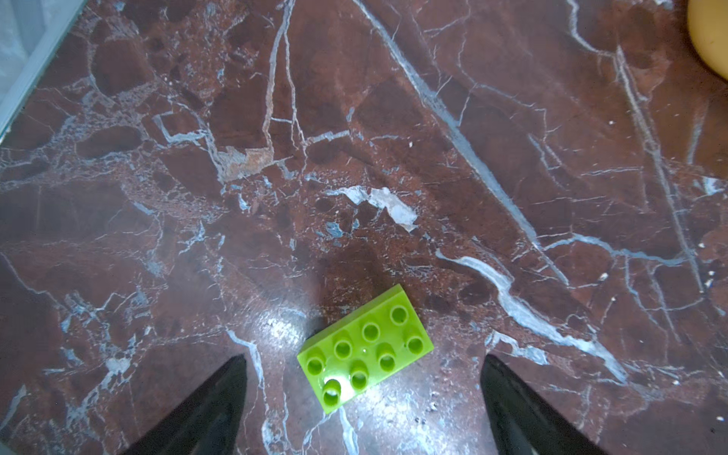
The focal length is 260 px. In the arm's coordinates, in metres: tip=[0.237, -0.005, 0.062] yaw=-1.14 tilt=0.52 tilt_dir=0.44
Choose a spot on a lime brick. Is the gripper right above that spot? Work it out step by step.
Lime brick: at (364, 349)
Where the gripper would land: (360, 338)
Gap right in the picture ≈ 0.002 m
Gap up in the picture ≈ -0.005 m
Picture right, in the arm's axes = (cos(yaw), sin(yaw)) = (cos(-1.14), sin(-1.14)) = (0.418, -0.909)
Picture up, in the arm's axes = (-sin(yaw), cos(yaw)) = (0.909, 0.418)
Move = gap right · picture right + gap up · picture up = 0.002 · (0.418, -0.909) + (-0.005) · (0.909, 0.418) = (-0.004, -0.004) m
Target = tip + move = (0.237, -0.005) + (-0.004, -0.004) = (0.233, -0.009) m
Distance to move = √((-0.004)² + (-0.004)²) = 0.006 m
Lined up (within 0.02 m)? 0.006 < 0.02, so yes
